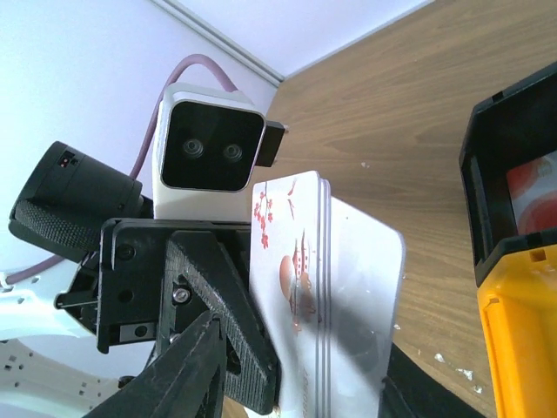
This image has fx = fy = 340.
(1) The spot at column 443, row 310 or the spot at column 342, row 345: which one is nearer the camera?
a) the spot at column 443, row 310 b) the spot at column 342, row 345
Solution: b
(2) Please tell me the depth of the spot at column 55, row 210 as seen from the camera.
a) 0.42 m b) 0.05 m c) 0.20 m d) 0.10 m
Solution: c
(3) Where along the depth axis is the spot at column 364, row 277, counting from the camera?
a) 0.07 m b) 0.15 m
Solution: a
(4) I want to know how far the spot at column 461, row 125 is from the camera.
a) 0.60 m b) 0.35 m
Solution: b
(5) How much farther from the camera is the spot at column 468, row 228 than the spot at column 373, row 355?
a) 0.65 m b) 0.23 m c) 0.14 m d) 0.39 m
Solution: b
